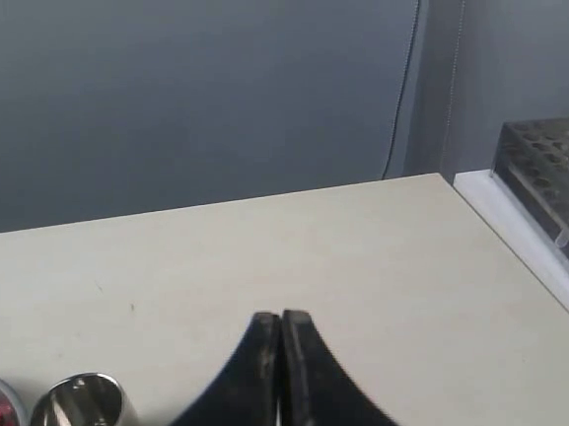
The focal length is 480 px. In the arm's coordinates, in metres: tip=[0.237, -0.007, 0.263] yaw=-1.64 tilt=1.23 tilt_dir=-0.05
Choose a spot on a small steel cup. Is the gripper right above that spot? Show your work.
Small steel cup: at (79, 421)
Where the gripper would land: below the picture
Gap right in the picture ≈ -0.169 m
Gap up in the picture ≈ 0.120 m
Picture right, in the arm's axes = (cos(yaw), sin(yaw)) = (cos(-1.64), sin(-1.64)) = (-0.069, -0.998)
Picture up, in the arm's axes = (-sin(yaw), cos(yaw)) = (0.998, -0.069)
Move = gap right × picture right + gap up × picture up = -0.169 × (-0.069, -0.998) + 0.120 × (0.998, -0.069) = (0.131, 0.160) m
New position = tip + move = (0.237, -0.007) + (0.131, 0.160) = (0.368, 0.153) m
Distance to move = √(0.131² + 0.160²) = 0.207 m
Lined up (within 0.02 m)? 0.207 ≥ 0.02, so no
